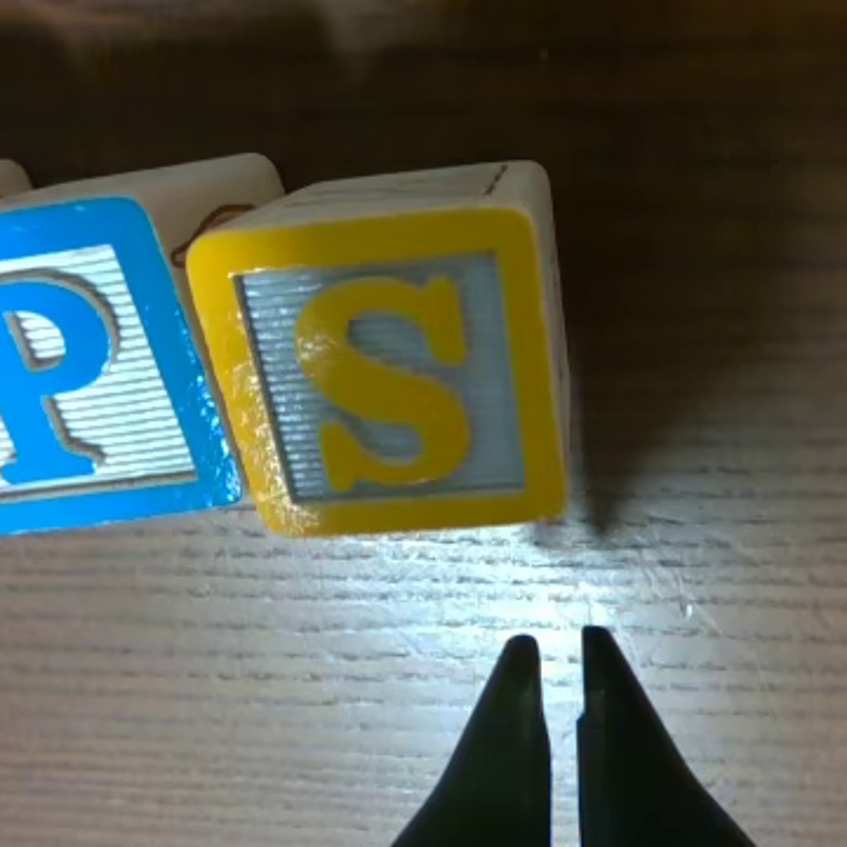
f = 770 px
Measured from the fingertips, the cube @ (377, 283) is 57 mm away.
